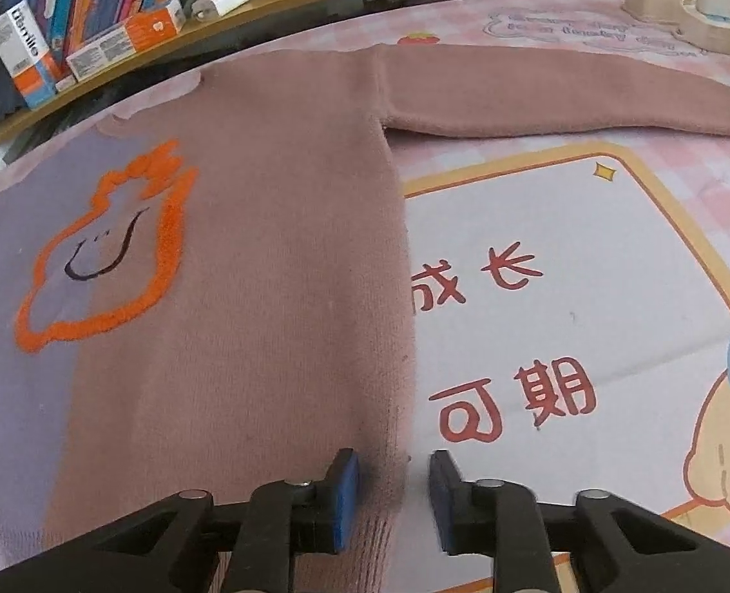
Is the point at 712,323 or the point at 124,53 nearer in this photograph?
the point at 712,323

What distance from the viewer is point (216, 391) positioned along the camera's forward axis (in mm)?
193

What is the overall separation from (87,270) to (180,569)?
0.869 ft

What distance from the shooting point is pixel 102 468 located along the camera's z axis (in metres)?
0.180

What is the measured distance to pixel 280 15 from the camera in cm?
65.6

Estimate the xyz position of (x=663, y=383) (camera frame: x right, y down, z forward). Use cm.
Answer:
(11.6, 3.1, 15.9)

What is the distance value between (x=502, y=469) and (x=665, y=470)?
0.202 feet

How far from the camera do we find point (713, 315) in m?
0.171

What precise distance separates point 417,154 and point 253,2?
35.9 cm

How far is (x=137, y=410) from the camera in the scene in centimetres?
19.6

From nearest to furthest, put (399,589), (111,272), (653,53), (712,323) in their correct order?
(399,589)
(712,323)
(111,272)
(653,53)

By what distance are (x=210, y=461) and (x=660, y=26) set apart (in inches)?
20.12

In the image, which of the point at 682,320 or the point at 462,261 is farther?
the point at 462,261

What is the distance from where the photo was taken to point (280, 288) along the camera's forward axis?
0.221m

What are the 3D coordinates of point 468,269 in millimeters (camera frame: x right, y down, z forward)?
(46, -12, 214)

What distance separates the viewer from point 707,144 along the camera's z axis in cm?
23.8

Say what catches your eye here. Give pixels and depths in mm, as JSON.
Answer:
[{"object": "brown-pink sleeve", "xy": [567, 91], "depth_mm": 282}]

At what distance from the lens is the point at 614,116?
25.6 centimetres
